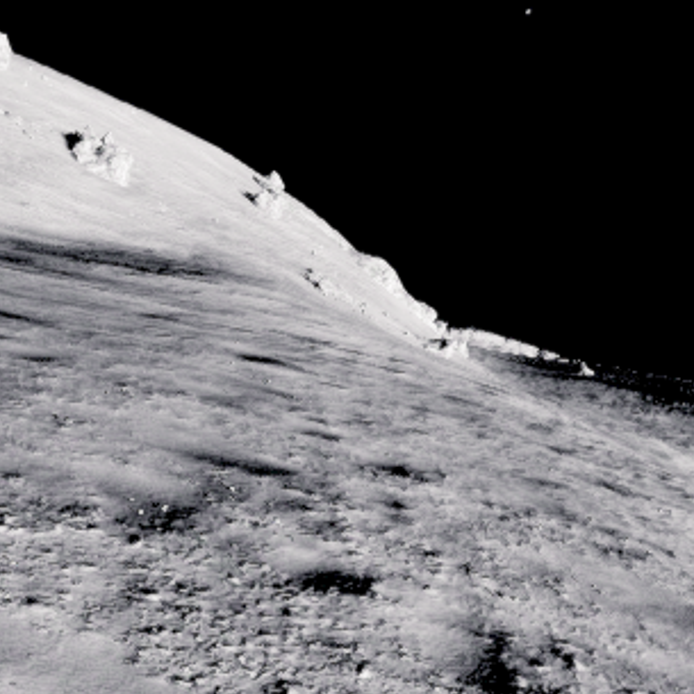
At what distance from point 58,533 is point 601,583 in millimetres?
4872

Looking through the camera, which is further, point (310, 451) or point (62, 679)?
point (310, 451)

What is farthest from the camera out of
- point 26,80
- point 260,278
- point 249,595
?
point 26,80

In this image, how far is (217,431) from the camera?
274 inches

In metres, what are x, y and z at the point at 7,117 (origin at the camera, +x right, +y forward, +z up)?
(-28.06, 59.32, 18.74)

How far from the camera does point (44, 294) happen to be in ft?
43.9

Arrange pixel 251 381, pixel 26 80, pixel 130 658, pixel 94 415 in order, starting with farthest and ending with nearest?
pixel 26 80, pixel 251 381, pixel 94 415, pixel 130 658

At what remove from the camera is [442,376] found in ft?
67.6

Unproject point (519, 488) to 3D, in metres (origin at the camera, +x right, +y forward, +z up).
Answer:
(2.12, 9.56, -1.84)

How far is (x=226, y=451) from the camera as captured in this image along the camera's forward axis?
20.9 feet

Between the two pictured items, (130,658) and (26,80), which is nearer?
(130,658)

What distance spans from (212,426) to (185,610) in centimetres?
383

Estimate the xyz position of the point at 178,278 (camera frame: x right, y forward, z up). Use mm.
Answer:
(-6436, 27384, 2479)

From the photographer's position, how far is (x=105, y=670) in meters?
2.62

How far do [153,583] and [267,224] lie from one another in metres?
80.2

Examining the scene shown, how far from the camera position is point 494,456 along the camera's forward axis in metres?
11.3

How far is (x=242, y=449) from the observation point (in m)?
6.63

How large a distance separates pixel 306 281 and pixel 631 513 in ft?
162

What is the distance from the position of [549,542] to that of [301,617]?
423 centimetres

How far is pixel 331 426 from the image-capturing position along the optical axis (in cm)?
922

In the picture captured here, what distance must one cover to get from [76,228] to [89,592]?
1688 inches

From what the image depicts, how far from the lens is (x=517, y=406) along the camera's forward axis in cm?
2049

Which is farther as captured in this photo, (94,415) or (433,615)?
(94,415)
